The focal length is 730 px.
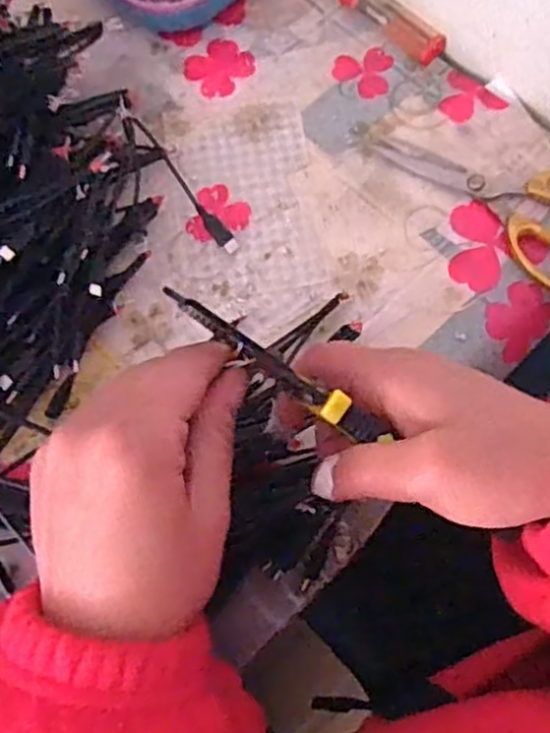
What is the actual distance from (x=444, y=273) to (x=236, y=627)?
0.249m

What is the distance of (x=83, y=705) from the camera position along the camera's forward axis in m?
0.223

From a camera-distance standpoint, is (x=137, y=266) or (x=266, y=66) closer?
(x=137, y=266)

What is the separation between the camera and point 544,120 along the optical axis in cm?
49.0

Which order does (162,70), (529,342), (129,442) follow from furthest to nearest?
(162,70)
(529,342)
(129,442)

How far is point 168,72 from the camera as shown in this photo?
53.2 centimetres

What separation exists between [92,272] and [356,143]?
0.195 metres

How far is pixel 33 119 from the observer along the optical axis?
1.510ft

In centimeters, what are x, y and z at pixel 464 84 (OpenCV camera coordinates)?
(13.2, -19.4, 51.5)

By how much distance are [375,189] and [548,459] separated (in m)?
0.271

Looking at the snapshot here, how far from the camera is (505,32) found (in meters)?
0.475

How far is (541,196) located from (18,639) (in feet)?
1.294

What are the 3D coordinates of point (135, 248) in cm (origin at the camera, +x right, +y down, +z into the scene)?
(-8.5, -7.1, 46.3)

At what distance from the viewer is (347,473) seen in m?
0.279

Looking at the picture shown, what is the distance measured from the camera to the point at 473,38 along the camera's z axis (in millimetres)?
502

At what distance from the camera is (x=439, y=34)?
1.698 ft

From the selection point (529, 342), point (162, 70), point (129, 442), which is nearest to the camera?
point (129, 442)

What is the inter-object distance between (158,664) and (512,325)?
30.7cm

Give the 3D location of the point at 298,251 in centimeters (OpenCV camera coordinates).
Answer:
(1.6, -7.2, 47.3)

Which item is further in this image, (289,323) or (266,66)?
(266,66)

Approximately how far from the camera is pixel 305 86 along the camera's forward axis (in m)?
0.524

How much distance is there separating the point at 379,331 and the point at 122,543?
0.247 m

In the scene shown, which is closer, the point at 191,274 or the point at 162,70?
the point at 191,274
